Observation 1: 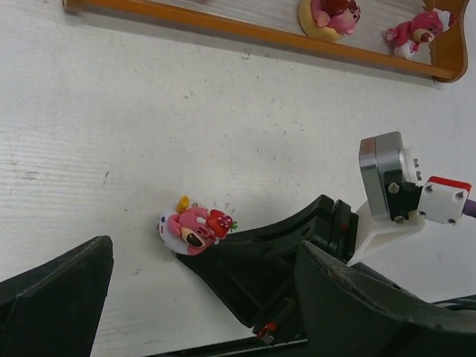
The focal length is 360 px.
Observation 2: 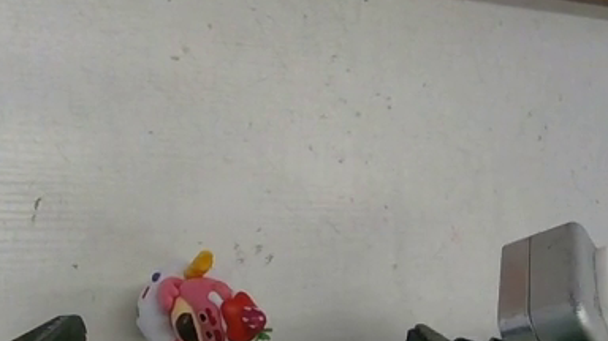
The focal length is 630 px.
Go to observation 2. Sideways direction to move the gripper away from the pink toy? right
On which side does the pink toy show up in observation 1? right
